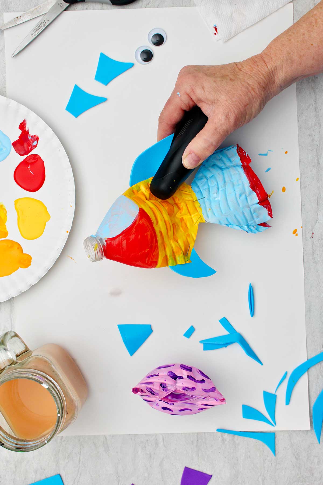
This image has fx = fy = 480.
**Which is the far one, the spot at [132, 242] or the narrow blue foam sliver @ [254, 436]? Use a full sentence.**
Between the spot at [132, 242] and the narrow blue foam sliver @ [254, 436], the object deeper in the scene is the narrow blue foam sliver @ [254, 436].

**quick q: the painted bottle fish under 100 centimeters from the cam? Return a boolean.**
true

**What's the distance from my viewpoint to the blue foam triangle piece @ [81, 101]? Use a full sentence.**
From the viewpoint of this photo, the blue foam triangle piece @ [81, 101] is 54.8 centimeters away.

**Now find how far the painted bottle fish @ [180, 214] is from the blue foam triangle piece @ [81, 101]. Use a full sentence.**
Measured point to point, the blue foam triangle piece @ [81, 101] and the painted bottle fish @ [180, 214] are 17.7 centimeters apart.

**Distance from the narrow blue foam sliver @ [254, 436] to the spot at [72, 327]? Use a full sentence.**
Going straight from the spot at [72, 327] to the narrow blue foam sliver @ [254, 436] covers 24.2 centimeters.

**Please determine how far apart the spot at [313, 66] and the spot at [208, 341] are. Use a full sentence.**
From the spot at [313, 66] to the spot at [208, 341] it is 32.2 centimeters.

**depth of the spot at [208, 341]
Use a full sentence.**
The estimated depth of the spot at [208, 341] from the camera is 54.3 centimeters.

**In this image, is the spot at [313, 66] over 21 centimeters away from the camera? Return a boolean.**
true

